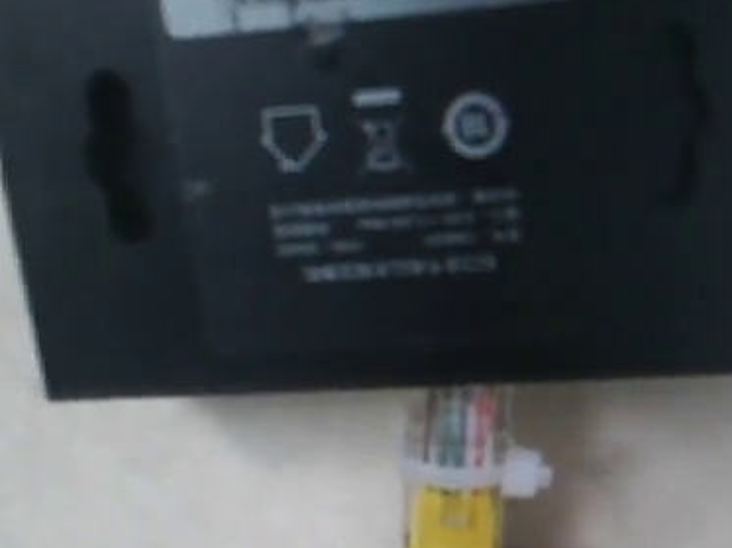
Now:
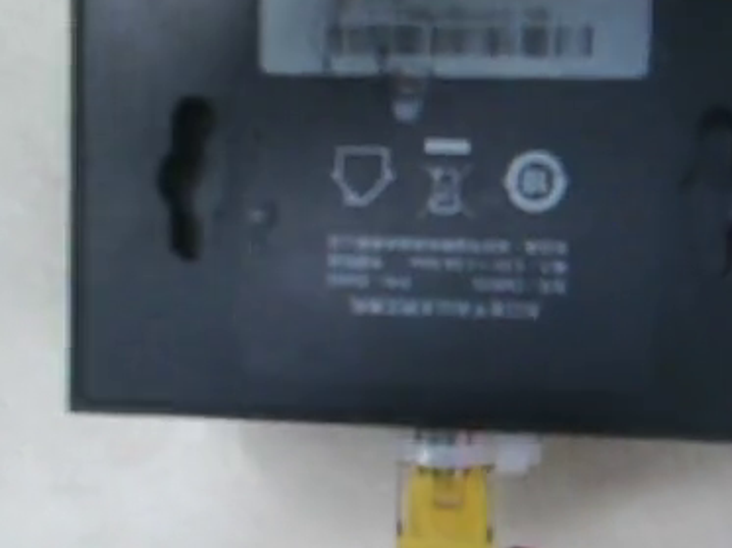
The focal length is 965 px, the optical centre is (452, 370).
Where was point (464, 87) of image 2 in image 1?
moved
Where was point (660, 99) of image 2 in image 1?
moved
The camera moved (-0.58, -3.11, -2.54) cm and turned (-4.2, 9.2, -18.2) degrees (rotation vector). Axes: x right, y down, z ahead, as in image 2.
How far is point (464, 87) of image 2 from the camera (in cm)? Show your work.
Match in image 1: it moved, so can't triangulate
Depth by eye ~ 9.4 cm
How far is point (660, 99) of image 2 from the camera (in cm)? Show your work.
Match in image 1: it moved, so can't triangulate
Depth by eye ~ 9.4 cm
